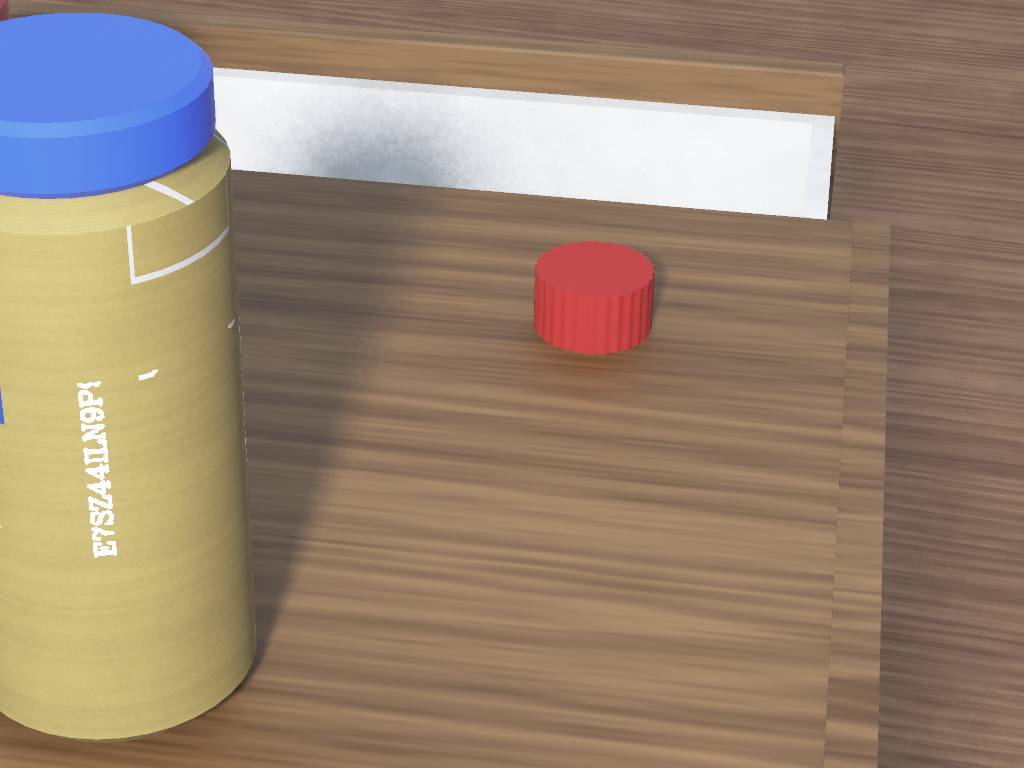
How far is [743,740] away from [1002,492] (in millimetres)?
889

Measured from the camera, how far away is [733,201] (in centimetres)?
84.0

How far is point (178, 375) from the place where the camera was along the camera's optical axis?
1.402 feet

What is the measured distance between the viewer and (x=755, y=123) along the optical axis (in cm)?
82.3

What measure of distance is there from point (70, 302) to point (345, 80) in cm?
44.8

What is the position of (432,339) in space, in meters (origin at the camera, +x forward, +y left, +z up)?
(0.619, 0.022, 0.012)

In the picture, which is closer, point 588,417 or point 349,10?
point 588,417

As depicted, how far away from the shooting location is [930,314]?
1.515 metres

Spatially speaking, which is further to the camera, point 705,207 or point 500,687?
point 705,207

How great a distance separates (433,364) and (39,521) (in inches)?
7.44

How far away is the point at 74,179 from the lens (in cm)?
40.0

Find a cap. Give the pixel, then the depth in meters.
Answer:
(593, 297), 0.604 meters

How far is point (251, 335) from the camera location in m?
0.619

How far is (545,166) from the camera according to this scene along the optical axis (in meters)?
0.845

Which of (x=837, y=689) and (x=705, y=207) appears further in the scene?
(x=705, y=207)

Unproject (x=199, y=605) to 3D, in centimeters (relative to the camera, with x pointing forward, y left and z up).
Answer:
(45.7, 6.4, -4.5)

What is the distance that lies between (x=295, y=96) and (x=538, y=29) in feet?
3.662

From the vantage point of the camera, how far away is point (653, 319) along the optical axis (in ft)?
2.070
